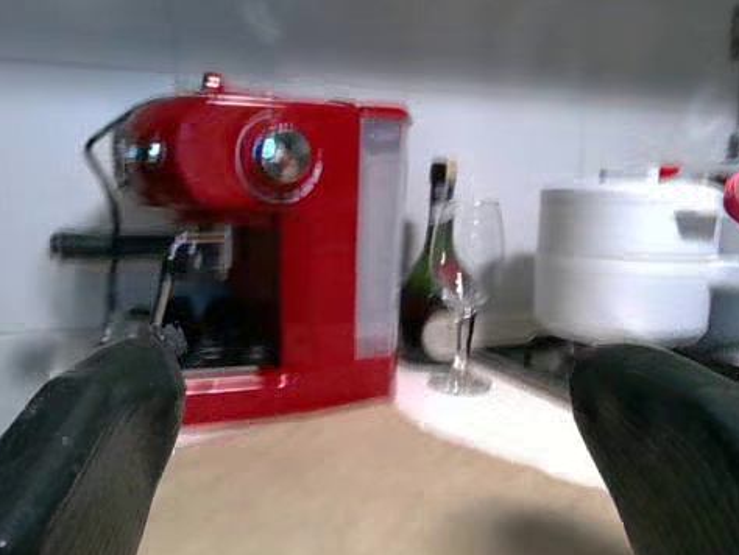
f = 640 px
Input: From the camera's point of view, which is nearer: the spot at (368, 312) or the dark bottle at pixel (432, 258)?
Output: The spot at (368, 312)
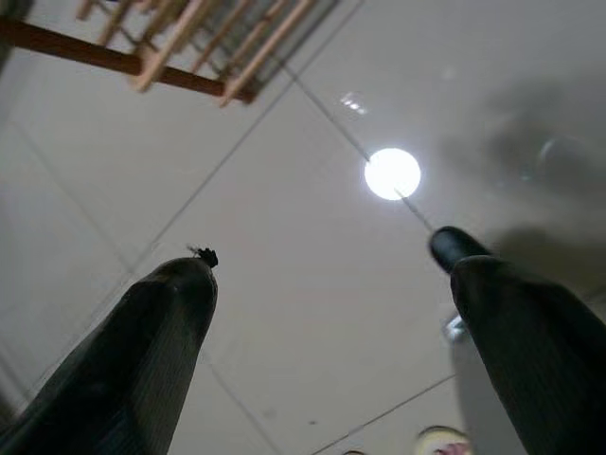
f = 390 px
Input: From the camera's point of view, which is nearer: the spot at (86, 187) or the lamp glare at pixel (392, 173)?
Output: The lamp glare at pixel (392, 173)
